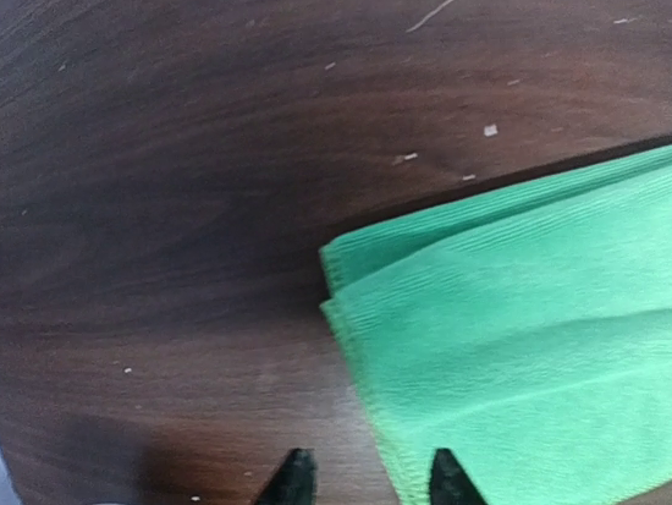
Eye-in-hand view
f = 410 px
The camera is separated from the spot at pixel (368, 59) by 0.16 meters.
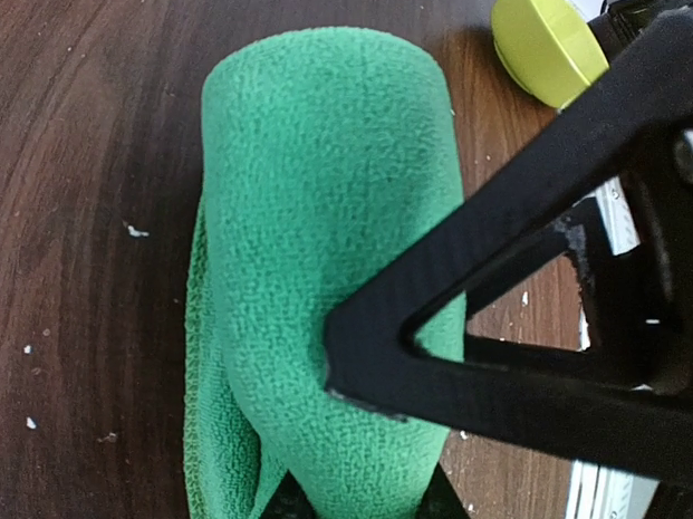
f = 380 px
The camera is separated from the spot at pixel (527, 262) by 0.11 meters.
